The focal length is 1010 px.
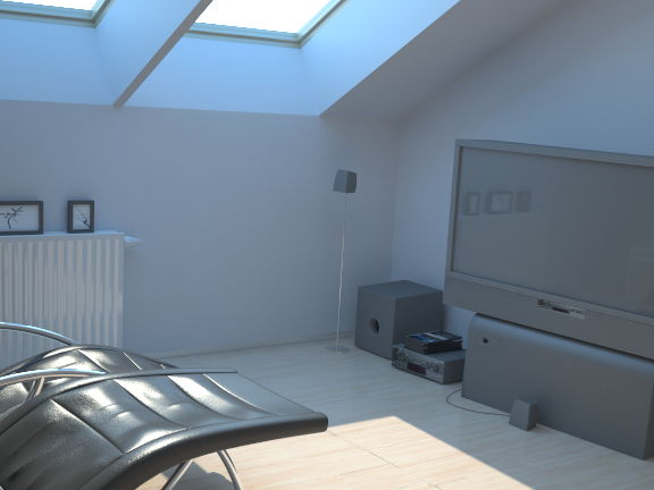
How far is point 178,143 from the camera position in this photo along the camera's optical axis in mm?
6030

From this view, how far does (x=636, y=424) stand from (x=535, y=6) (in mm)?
2414

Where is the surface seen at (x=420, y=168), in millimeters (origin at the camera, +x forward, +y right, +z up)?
(6791, 634, 516)

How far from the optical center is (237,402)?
3138 mm

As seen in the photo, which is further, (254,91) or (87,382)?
(254,91)

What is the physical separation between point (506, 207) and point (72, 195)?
2.40m

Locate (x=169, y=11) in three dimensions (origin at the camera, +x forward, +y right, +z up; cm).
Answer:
(513, -78, 116)

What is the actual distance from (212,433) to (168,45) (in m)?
2.95

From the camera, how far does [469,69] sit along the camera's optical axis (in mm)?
6342

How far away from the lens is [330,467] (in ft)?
14.7

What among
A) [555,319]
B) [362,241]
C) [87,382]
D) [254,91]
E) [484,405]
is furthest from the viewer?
[362,241]

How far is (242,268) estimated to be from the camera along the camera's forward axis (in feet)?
21.0

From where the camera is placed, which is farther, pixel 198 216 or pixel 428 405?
pixel 198 216

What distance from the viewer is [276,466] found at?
4.47 m

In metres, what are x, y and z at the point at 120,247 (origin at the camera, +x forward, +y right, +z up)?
(5.79, -1.16, -0.02)

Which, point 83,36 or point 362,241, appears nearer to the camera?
point 83,36

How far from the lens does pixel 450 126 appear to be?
21.4ft

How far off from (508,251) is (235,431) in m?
2.94

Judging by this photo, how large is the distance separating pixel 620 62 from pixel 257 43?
7.68 feet

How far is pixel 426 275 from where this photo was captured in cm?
678

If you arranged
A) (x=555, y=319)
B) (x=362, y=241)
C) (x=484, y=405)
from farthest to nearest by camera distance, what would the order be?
(x=362, y=241), (x=484, y=405), (x=555, y=319)

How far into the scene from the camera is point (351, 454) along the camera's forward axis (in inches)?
184

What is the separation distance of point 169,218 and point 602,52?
2.67 metres
